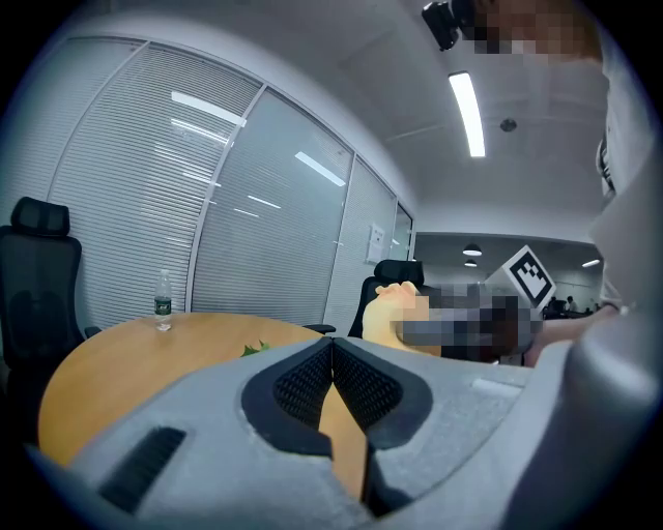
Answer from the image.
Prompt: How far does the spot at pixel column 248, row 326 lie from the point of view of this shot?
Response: The spot at pixel column 248, row 326 lies at roughly 0.65 m from the camera.

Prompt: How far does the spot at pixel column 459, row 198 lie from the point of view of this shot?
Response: The spot at pixel column 459, row 198 lies at roughly 2.32 m from the camera.

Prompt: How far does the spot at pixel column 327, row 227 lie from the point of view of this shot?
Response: The spot at pixel column 327, row 227 lies at roughly 1.33 m from the camera.

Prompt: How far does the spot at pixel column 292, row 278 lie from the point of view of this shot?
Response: The spot at pixel column 292, row 278 lies at roughly 1.15 m from the camera.

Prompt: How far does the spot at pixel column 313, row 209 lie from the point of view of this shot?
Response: The spot at pixel column 313, row 209 lies at roughly 1.21 m from the camera.

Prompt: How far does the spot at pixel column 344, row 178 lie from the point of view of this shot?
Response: The spot at pixel column 344, row 178 lies at roughly 1.41 m from the camera.

